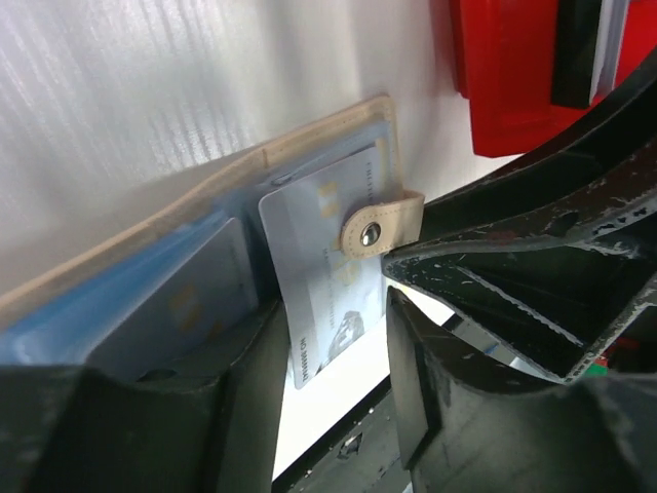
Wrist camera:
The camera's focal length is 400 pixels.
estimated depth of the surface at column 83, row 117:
8.9 cm
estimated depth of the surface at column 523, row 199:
14.9 cm
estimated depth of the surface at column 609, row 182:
10.3 cm
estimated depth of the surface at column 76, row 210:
9.4 cm
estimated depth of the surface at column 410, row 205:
15.8 cm
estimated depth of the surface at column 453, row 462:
6.4 cm
